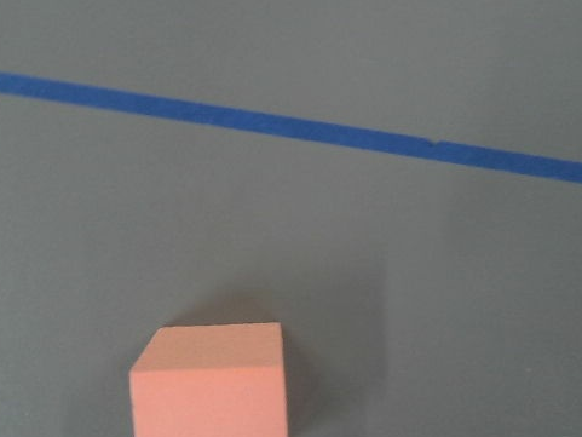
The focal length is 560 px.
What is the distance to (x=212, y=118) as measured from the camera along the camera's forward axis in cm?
26.8

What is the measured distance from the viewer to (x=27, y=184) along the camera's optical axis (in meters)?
0.268

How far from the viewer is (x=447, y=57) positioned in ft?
0.883

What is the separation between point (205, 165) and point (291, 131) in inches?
1.76

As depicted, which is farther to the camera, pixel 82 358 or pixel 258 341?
pixel 82 358

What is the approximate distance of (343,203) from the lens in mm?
275

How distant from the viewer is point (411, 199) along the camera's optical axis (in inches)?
10.88

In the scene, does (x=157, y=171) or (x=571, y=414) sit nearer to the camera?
(x=157, y=171)

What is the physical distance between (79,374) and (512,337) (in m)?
0.218

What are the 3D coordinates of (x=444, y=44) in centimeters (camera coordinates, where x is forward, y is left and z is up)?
(26.8, -7.3, 8.3)

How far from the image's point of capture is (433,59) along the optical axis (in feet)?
0.882

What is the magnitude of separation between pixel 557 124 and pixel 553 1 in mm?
58

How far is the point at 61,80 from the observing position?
0.864 feet

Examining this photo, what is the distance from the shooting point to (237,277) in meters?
0.278

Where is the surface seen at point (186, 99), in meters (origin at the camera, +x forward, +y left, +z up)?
(0.267, 0.050, 0.057)

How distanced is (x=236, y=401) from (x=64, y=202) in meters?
0.129

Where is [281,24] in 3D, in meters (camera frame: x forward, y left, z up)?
(0.264, 0.005, 0.092)

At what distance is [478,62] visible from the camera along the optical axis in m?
0.270

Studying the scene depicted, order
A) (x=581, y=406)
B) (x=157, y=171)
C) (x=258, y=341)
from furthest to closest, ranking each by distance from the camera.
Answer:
(x=581, y=406), (x=157, y=171), (x=258, y=341)

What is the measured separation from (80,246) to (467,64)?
207mm

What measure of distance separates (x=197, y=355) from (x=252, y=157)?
0.096 m

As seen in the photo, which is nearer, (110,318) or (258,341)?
(258,341)

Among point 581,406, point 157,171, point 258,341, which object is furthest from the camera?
point 581,406
